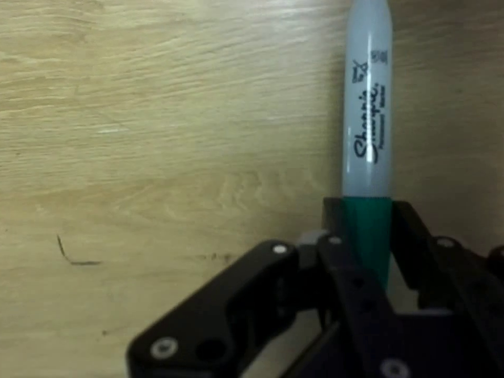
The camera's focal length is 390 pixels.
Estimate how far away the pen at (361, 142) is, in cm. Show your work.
Real size: about 2.0 cm
Edge pixels: (343, 142), (391, 142)
Apparent size = 391 - 343 = 48 px
Distance from the camera = focal length * real size / apparent size = 390 * 2.0 / 48 = 16.2 cm
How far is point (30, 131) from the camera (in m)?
0.288
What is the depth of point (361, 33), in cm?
16.8
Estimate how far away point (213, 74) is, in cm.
27.0
